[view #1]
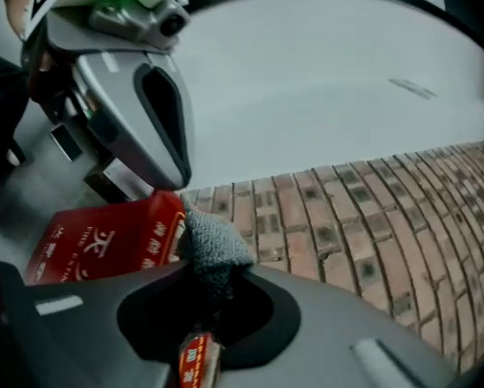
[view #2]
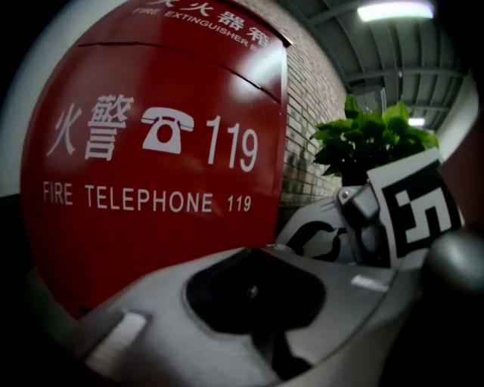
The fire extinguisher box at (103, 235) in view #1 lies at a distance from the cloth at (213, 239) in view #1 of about 17.7 cm.
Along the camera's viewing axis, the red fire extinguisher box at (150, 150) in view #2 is 7.6 cm out.
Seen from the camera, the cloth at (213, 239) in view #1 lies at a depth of 9.7 cm.
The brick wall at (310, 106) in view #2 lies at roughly 56.3 cm from the camera.
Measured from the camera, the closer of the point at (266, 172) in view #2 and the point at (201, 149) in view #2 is the point at (201, 149) in view #2.
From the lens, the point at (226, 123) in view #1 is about 38.6 cm away.
